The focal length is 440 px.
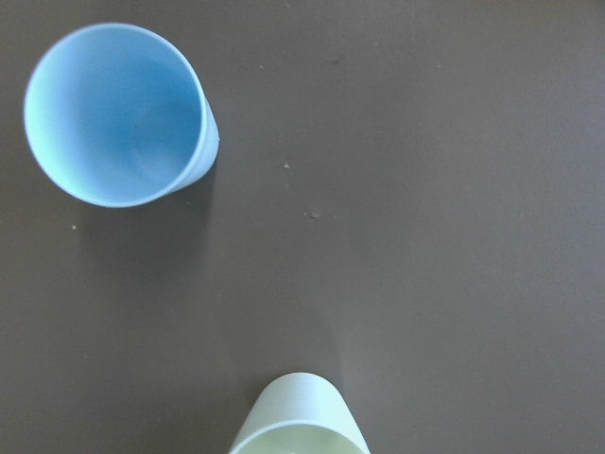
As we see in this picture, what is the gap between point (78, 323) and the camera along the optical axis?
0.272 meters

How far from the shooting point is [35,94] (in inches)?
7.32

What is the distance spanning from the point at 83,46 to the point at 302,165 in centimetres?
13.0

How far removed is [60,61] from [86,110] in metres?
0.035

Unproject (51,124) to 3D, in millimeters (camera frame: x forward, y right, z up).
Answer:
(198, -114, 46)

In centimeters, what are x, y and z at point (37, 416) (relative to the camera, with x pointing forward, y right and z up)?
(27.5, -16.9, -12.1)

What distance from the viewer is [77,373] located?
27.4cm

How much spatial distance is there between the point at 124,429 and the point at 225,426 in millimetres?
64

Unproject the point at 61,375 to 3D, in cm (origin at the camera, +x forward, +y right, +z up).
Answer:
(27.4, -15.2, -9.4)

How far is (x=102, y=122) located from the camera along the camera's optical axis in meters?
0.238

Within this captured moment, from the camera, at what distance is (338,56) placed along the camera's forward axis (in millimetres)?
264

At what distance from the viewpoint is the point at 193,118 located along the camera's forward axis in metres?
0.263

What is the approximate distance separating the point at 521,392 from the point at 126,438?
0.824 ft

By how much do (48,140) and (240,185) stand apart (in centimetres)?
10.6

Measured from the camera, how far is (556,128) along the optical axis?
266 mm

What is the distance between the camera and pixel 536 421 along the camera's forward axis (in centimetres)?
27.6

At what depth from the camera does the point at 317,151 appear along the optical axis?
0.267 metres

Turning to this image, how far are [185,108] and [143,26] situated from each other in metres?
0.056
